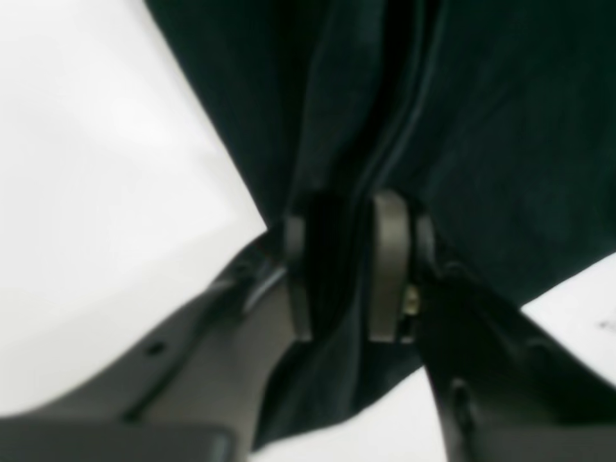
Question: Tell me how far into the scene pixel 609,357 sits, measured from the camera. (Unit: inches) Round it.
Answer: 6 in.

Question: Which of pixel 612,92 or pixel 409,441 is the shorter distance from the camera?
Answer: Pixel 612,92.

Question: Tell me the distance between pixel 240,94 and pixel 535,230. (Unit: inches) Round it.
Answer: 5 in.

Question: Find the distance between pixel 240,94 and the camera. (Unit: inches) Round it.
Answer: 5 in.

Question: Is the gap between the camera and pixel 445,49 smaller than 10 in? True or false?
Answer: True.

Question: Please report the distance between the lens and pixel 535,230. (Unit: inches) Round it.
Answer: 5 in.

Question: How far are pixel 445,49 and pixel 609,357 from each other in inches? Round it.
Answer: 6 in.

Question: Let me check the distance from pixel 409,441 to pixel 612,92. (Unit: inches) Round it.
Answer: 7 in.

